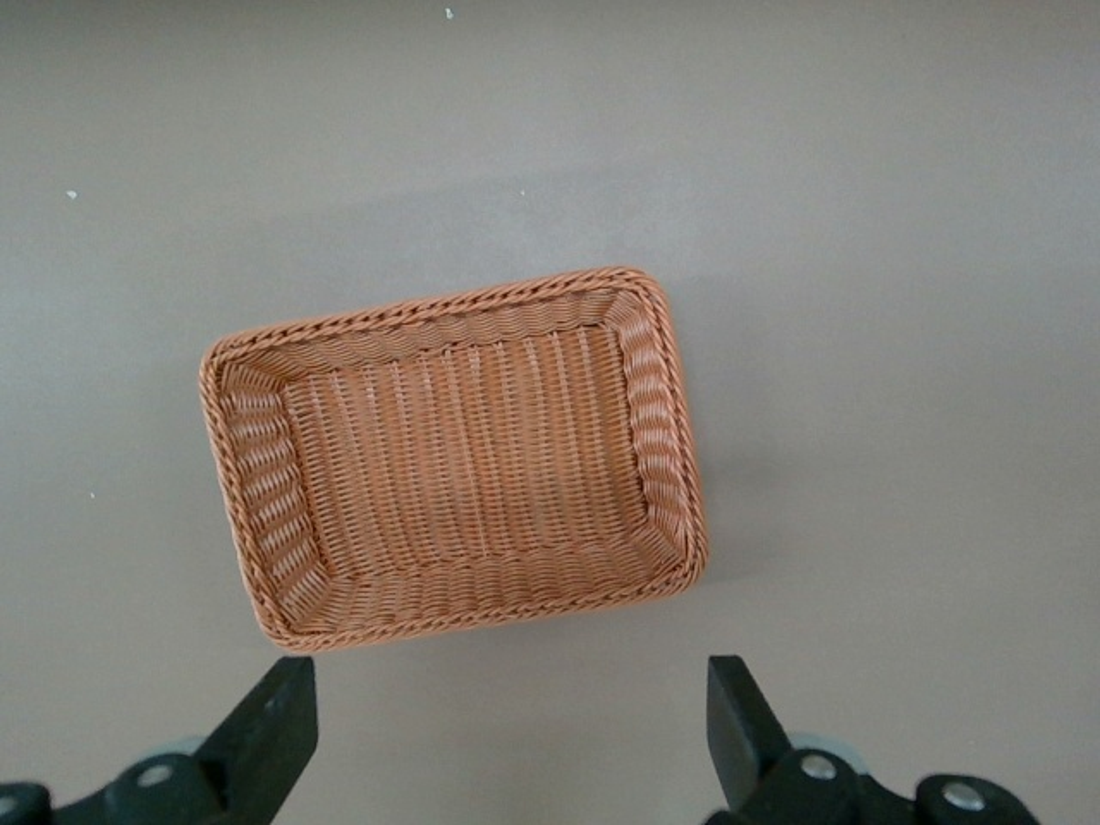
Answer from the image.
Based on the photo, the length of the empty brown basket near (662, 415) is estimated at 34.3 cm.
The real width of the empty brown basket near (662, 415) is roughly 24.1 cm.
